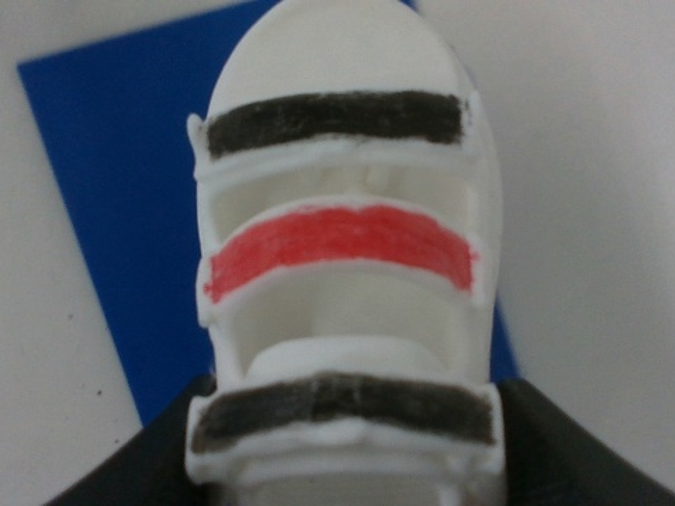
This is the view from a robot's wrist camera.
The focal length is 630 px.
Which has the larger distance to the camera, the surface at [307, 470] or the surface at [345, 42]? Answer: The surface at [345, 42].
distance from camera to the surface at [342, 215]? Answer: 0.097 m.
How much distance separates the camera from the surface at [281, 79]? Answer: 0.109 m.
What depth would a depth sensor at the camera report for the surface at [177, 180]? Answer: 0.165 m.
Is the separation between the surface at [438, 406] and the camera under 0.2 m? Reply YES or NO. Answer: YES.
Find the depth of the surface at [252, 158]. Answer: 0.104 m.
